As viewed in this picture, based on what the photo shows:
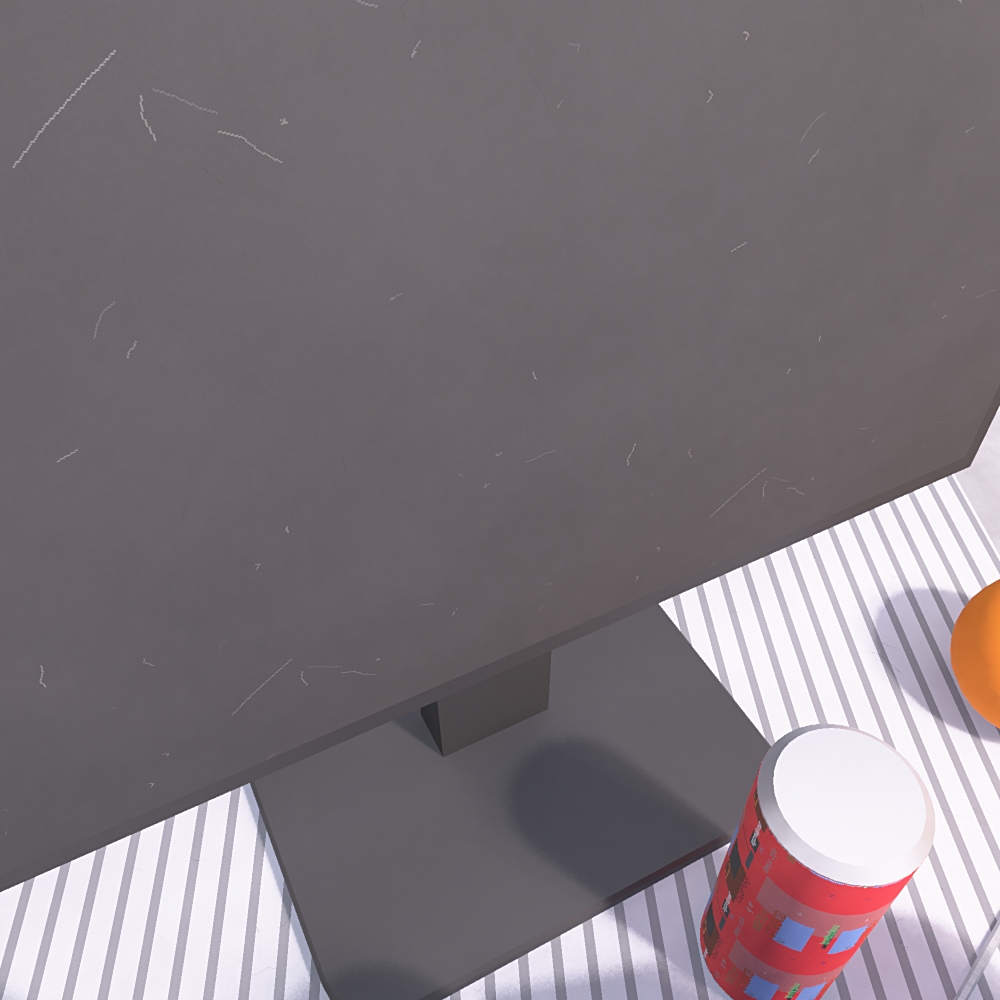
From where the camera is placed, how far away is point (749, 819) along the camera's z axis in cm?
30.7

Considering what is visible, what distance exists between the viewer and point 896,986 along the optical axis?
1.242 feet

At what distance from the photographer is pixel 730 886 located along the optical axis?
1.096ft

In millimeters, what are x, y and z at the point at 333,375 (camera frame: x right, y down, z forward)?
(-44, -33, 252)

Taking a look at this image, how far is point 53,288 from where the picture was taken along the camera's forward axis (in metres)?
0.202

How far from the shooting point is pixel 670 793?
42.5cm

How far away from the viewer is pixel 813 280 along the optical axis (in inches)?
12.57

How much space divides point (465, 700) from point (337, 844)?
8.2 centimetres

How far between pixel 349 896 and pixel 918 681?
0.291m

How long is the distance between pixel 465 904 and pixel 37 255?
0.302 metres

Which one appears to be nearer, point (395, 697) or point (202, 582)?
point (202, 582)

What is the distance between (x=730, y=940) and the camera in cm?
34.7

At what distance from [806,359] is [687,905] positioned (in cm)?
22.9

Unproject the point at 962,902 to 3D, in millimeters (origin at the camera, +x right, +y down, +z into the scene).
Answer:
(194, 168, 401)

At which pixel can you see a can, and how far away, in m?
[814,862], 0.280 m

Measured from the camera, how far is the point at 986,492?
1412 mm

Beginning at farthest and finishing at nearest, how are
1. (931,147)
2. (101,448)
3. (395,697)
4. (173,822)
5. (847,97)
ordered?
(173,822) → (395,697) → (931,147) → (847,97) → (101,448)

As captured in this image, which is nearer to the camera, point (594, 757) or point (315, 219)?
point (315, 219)
